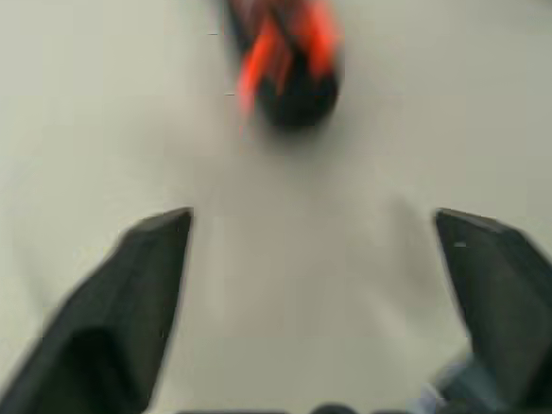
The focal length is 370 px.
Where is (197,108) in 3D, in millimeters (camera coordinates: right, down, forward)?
(-30, -38, 143)

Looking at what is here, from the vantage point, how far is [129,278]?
68mm

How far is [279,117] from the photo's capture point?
130mm

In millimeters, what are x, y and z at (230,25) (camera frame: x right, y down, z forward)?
(-16, -64, 131)

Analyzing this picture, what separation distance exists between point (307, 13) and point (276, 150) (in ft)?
0.159

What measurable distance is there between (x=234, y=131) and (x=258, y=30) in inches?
1.45

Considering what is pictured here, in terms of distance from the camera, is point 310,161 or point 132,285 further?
point 310,161

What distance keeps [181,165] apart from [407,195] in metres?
0.084

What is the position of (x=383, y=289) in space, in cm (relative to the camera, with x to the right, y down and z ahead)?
(3.8, 2.9, 13.1)

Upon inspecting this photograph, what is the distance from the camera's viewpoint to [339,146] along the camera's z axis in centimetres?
14.0

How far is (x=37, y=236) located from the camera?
0.451ft

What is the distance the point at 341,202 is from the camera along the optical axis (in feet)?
0.449

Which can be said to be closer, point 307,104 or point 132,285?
point 132,285

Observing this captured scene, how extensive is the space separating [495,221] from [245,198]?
8.2 cm

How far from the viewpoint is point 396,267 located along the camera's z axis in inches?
5.18

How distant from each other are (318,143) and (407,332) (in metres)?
0.075

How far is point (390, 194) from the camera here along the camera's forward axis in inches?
5.37

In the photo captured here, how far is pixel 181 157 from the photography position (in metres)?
0.140

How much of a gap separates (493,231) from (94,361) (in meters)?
0.082

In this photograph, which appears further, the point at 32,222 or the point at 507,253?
the point at 32,222

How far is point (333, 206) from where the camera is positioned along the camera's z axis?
0.137 meters
